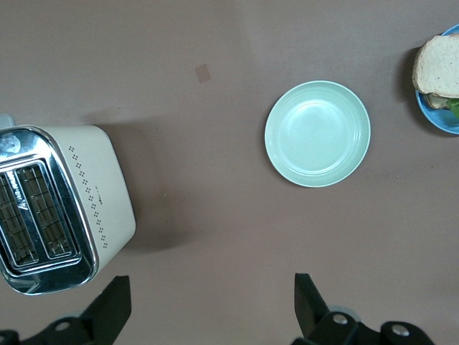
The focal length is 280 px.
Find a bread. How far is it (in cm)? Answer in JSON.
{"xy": [439, 64], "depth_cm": 48.3}
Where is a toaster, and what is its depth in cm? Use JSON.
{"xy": [62, 205], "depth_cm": 39.5}
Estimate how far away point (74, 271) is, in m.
0.413
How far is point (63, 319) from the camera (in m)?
0.107
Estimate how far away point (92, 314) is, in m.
0.114
